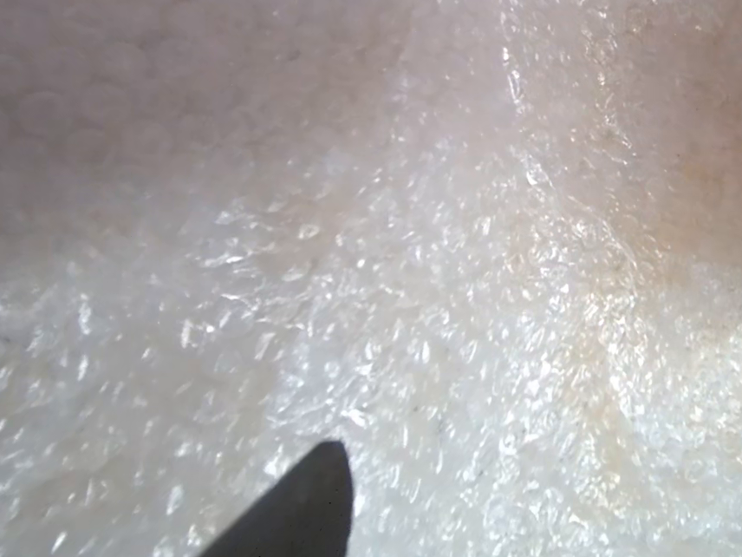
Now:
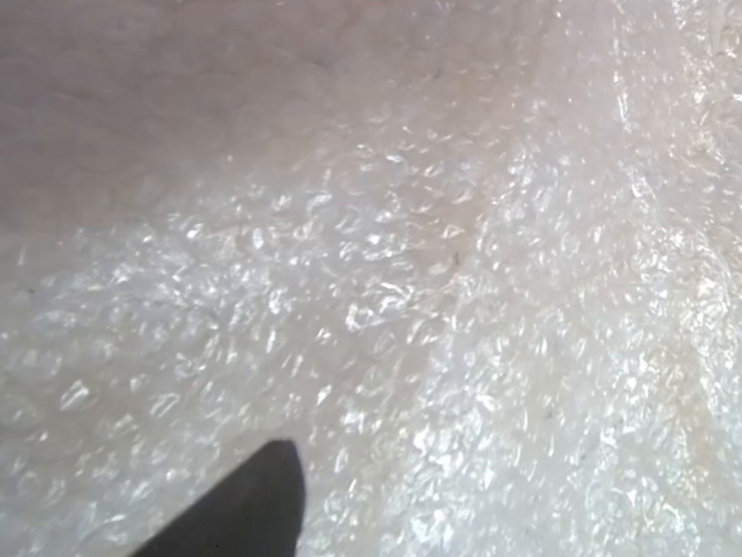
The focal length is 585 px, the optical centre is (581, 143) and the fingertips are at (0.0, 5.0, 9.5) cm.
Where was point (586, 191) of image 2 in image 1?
[470, 177]
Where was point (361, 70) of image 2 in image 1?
[194, 52]
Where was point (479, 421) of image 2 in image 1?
[346, 439]
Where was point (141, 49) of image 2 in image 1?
out of view
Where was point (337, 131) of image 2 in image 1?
[162, 121]
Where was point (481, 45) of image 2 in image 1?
[342, 23]
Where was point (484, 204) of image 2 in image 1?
[348, 197]
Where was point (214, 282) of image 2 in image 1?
[4, 302]
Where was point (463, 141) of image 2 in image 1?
[321, 130]
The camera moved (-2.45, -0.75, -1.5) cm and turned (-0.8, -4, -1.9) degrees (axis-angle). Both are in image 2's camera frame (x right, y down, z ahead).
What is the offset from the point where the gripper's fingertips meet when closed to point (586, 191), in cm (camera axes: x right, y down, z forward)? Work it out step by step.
Match in image 1: (470, 177)
Lens distortion: small
Corrected for the turn = (470, 177) rotated by (0.8, 4, 1.9) degrees = (511, 166)
Parallax in x = 511 - 586 = -75 px
Pixels from centre = 511 - 581 = -70 px
Depth = (focal length * move right - pixels from centre * move ahead) / parallax = (585 * (-2.45) - (-70) * (-1.5)) / (-75) = (-1433.25 - 105) / (-75) = -1538.25 / (-75) = 20.5 cm
Right of the camera = (x - centre x) * depth / focal length = (586 - 581) * 20.5 / 585 = 0.2 cm
Down from the camera = (y - centre y) * depth / focal length = (191 - 143) * 20.5 / 585 = 1.7 cm
From the fingertips = (right, down, depth) - fingertips = (0.2, 1.7, 20.5) - (0.0, 5.0, 9.5) = (0.2, -3.3, 11.0) cm
Between the fingers? no
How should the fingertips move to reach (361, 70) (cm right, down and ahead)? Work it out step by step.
Match in image 1: (194, 52)
Lens distortion: small
Corrected for the turn = (194, 52) rotated by (0.8, 4, 1.9) degrees = (253, 36)
Parallax in x = 253 - 361 = -108 px
Pixels from centre = 253 - 581 = -328 px
Depth = (focal length * move right - pixels from centre * move ahead) / parallax = (585 * (-2.45) - (-328) * (-1.5)) / (-108) = (-1433.25 - 492) / (-108) = -1925.25 / (-108) = 17.8 cm
Right of the camera = (x - centre x) * depth / focal length = (361 - 581) * 17.8 / 585 = -6.7 cm
Down from the camera = (y - centre y) * depth / focal length = (70 - 143) * 17.8 / 585 = -2.2 cm
From the fingertips = (right, down, depth) - fingertips = (-6.7, -2.2, 17.8) - (0.0, 5.0, 9.5) = (-6.7, -7.2, 8.3) cm
Between the fingers? no
